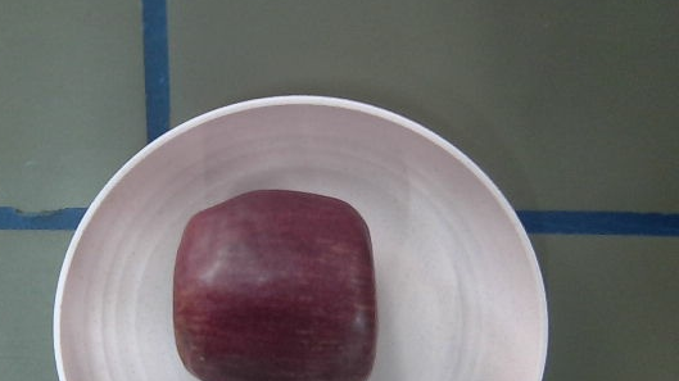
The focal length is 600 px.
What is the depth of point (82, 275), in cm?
24.2
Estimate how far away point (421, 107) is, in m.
0.245
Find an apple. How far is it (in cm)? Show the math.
Pixel: (275, 290)
Endpoints: (173, 296), (375, 296)
Span in pixels = 375 − 173 = 202 px
Actual span ≈ 6.3 cm
Depth = focal length × actual span / span in pixels = 600 × 6.3 / 202 = 18.7 cm
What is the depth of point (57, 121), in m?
0.250
